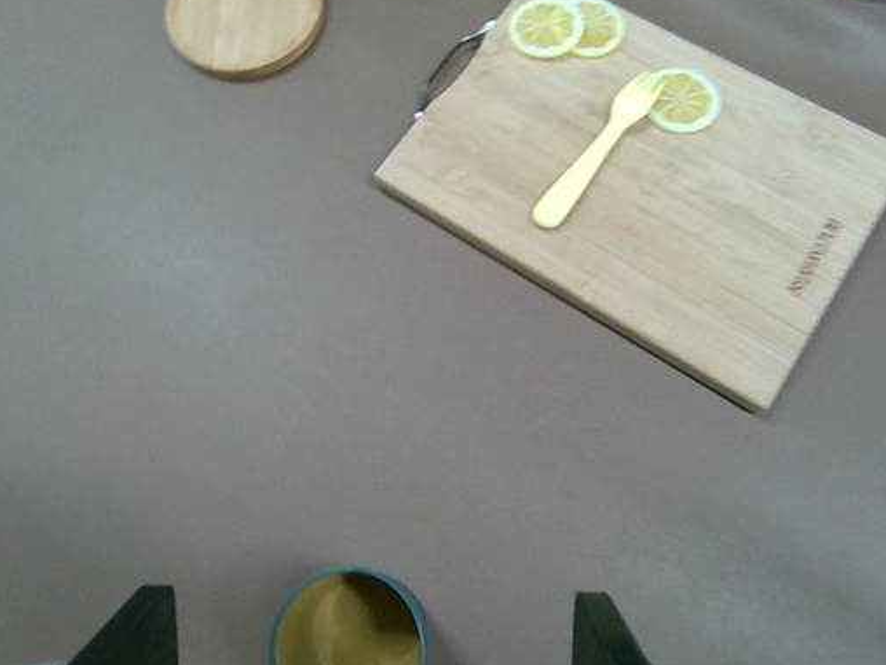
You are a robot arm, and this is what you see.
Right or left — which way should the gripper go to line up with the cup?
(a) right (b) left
b
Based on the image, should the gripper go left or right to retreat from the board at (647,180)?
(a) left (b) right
a
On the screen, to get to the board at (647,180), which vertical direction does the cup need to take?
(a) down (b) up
b
